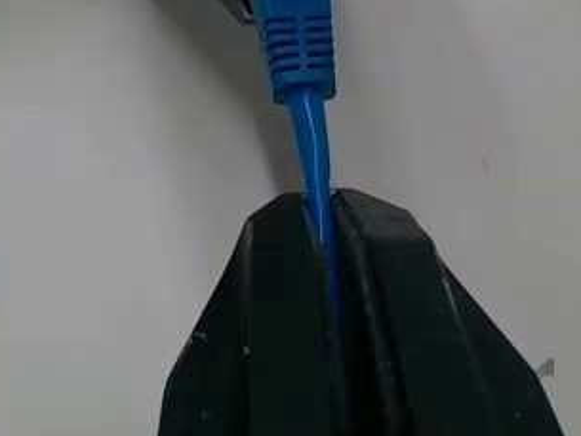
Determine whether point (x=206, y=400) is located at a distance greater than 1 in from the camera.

Yes

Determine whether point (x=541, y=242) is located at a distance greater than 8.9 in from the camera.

No

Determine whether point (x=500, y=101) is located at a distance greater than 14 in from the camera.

No

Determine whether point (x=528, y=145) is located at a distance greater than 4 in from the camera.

Yes

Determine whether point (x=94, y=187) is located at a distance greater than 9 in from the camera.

No

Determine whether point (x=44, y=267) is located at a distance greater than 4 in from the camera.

Yes

